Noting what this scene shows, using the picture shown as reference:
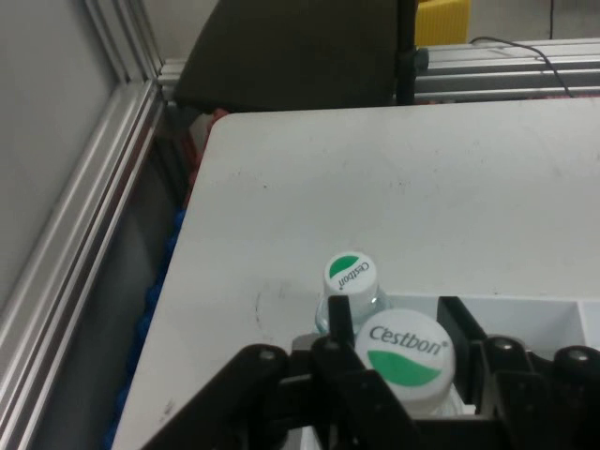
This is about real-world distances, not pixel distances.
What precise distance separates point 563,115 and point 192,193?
44.5 cm

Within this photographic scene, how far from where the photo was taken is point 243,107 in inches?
31.25

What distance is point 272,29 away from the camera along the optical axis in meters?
0.897

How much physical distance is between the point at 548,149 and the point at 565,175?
1.71 inches

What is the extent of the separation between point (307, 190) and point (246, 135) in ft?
0.445

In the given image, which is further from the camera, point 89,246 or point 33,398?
point 89,246

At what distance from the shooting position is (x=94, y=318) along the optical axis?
0.850 m

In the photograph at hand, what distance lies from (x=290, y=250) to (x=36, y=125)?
374 mm

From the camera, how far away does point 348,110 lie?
73.2 cm

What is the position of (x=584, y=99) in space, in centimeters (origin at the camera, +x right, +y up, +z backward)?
(34.0, 15.0, -68.5)

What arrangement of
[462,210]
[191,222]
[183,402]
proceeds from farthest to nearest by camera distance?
[191,222]
[462,210]
[183,402]

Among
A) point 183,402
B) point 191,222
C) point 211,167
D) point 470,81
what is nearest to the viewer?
point 183,402

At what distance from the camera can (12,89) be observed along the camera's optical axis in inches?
26.35

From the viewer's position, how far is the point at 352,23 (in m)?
0.872

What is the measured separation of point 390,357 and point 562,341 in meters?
0.357

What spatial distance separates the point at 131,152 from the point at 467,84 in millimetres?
503

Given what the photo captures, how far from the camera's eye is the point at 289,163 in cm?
68.3

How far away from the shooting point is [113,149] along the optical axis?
81.7 cm

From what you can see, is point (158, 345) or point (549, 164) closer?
point (158, 345)

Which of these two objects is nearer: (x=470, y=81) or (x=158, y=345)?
(x=158, y=345)

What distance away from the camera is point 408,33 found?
710 millimetres

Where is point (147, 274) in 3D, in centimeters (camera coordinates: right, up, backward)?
(-27.9, -9.1, -103.9)

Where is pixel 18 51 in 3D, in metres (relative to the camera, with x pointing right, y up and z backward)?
(-0.335, 0.206, -0.679)
